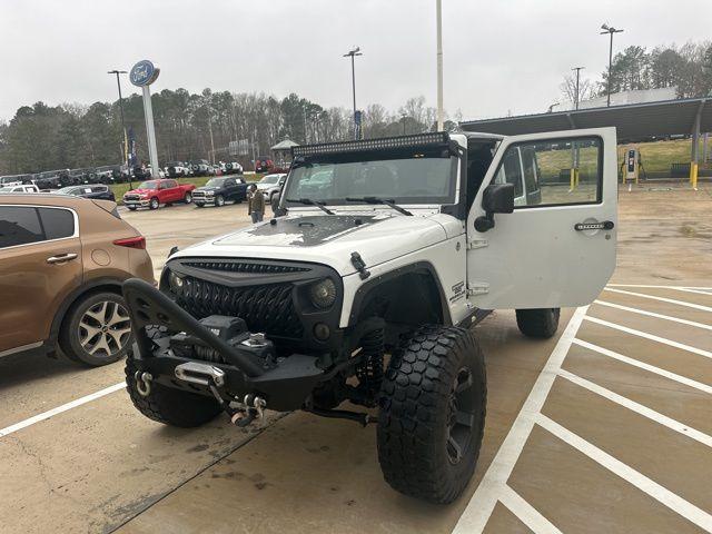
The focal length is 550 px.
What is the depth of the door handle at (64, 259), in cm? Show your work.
Edge pixels: (46, 261), (78, 255)
Physical size ≈ 28.5 cm
Size in the image = √((78 − 46)² + (261 − 255)²) = 33 px
Distance = focal length × physical size ÷ size in the image = 550 × 28.5 ÷ 33 = 475.0 cm
